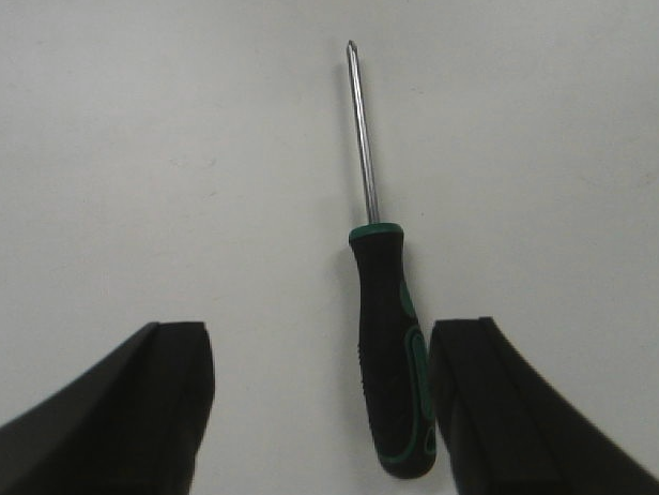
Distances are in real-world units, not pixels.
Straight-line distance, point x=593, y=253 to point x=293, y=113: 0.173 meters.
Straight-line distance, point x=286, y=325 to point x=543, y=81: 0.192 meters.
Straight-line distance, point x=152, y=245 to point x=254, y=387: 0.091 meters.
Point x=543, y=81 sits 0.291 meters from the camera.
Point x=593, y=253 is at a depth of 0.275 meters.
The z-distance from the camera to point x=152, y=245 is 0.278 meters.
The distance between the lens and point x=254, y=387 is 0.264 meters.
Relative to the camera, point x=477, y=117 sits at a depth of 0.288 meters.
